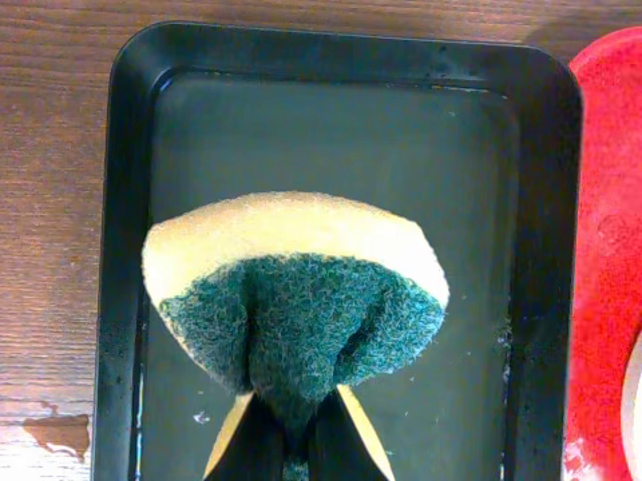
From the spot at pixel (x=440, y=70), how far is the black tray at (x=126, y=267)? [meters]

approximately 0.161 meters

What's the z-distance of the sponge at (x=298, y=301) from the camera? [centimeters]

approximately 7.2 centimeters

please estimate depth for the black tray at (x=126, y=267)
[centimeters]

approximately 18.1 centimeters

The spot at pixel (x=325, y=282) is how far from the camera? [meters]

approximately 0.071 meters

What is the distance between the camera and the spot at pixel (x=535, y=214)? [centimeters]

approximately 20.1 centimeters

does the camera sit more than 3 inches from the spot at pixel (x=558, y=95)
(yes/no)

yes

